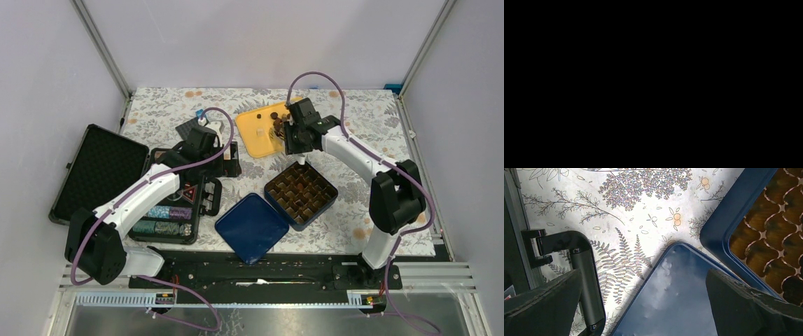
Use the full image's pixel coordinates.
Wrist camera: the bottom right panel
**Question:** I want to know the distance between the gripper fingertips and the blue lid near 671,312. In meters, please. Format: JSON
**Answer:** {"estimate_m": 0.181}

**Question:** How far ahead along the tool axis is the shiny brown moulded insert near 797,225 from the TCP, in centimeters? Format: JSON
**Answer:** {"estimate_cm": 13.0}

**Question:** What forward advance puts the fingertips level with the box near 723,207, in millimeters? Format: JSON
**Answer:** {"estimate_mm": 144}

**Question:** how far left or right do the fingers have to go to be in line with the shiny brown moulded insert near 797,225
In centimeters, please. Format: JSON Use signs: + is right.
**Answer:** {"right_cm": 20.5}

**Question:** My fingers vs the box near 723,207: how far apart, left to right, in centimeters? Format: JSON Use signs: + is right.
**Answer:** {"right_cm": 10.2}

